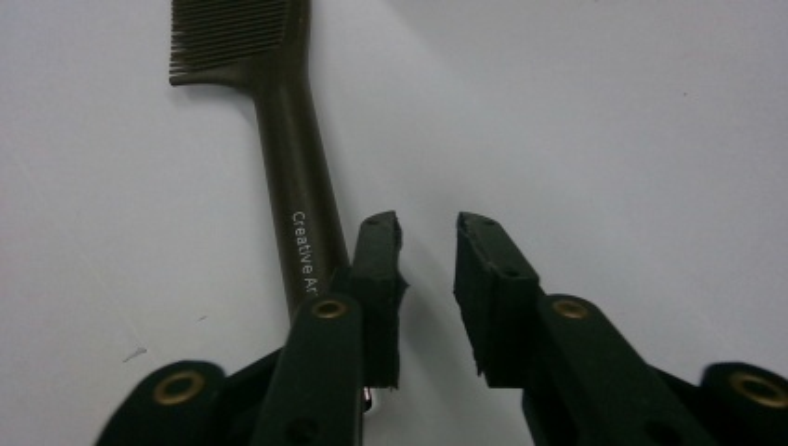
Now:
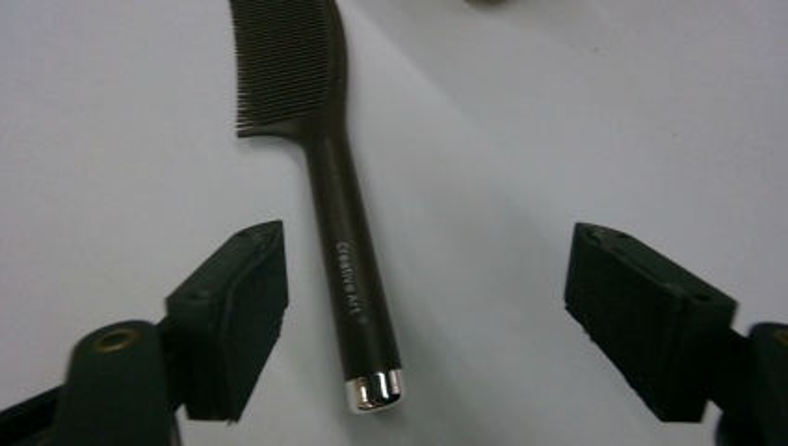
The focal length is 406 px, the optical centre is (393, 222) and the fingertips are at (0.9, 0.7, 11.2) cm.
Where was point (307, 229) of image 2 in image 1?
[257, 198]
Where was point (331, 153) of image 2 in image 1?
[287, 104]
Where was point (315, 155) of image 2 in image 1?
[267, 109]
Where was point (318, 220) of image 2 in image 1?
[270, 185]
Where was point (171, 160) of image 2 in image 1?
[85, 113]
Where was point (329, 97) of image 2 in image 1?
[286, 39]
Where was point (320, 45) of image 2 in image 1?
out of view
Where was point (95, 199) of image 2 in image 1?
out of view
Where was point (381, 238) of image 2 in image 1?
[351, 211]
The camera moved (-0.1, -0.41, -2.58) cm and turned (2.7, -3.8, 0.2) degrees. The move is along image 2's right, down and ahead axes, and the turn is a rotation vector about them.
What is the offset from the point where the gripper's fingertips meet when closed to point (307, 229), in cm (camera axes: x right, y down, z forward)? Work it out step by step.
In image 1: (257, 198)
Lens distortion: small
With the camera's turn undone = (257, 198) rotated by (-2.7, 3.8, -0.2) degrees = (286, 218)
Shift in x = 286 - 307 = -21 px
Pixels from centre = 286 - 393 = -107 px
Depth = (focal length * move right - pixels from centre * move ahead) / shift = (406 * (-0.1) - (-107) * (-2.58)) / (-21) = (-40.6 - 276.06) / (-21) = -316.66 / (-21) = 15.1 cm
Right of the camera = (x - centre x) * depth / focal length = (307 - 393) * 15.1 / 406 = -3.2 cm
Down from the camera = (y - centre y) * depth / focal length = (229 - 222) * 15.1 / 406 = 0.3 cm
Offset = (right, down, depth) - fingertips = (-3.2, 0.3, 15.1) - (0.9, 0.7, 11.2) = (-4.1, -0.4, 3.9) cm
Between the fingers? no
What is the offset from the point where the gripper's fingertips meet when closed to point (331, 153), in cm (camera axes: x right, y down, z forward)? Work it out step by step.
In image 1: (287, 104)
Lens distortion: small
With the camera's turn undone = (287, 104) rotated by (-2.7, 3.8, -0.2) degrees = (316, 126)
Shift in y = 126 - 153 = -27 px
Pixels from centre = 126 - 222 = -96 px
Depth = (focal length * move down - pixels from centre * move ahead) / shift = (406 * (-0.41) - (-96) * (-2.58)) / (-27) = (-166.46 - 247.68) / (-27) = -414.14 / (-27) = 15.3 cm
Right of the camera = (x - centre x) * depth / focal length = (331 - 393) * 15.3 / 406 = -2.3 cm
Down from the camera = (y - centre y) * depth / focal length = (153 - 222) * 15.3 / 406 = -2.6 cm
Offset = (right, down, depth) - fingertips = (-2.3, -2.6, 15.3) - (0.9, 0.7, 11.2) = (-3.2, -3.3, 4.1) cm
Between the fingers? no
